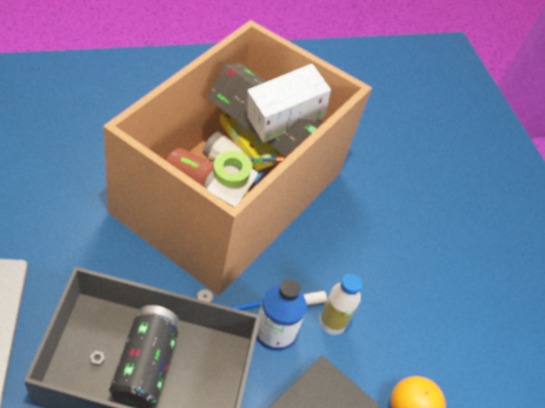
**Question:** Give me the depth of the spot at [64, 326].
**Answer:** I'd say 101.7 cm.

**Question:** Give me the depth of the spot at [33, 107].
**Answer:** I'd say 131.9 cm.

**Question:** Give me the depth of the spot at [58, 179].
**Answer:** I'd say 121.4 cm.

**Question:** Give me the depth of the spot at [438, 352].
**Answer:** I'd say 112.3 cm.

**Question:** Give me the depth of the spot at [200, 388].
**Answer:** I'd say 100.5 cm.

**Question:** Give me the depth of the spot at [193, 148].
**Answer:** I'd say 131.4 cm.

**Question:** For the log: distance between the spot at [200, 388] and the spot at [33, 107]?
**Answer:** That's roughly 68.6 cm.

**Question:** What distance separates the spot at [193, 148] from the spot at [64, 326]?
**Answer:** approx 45.7 cm

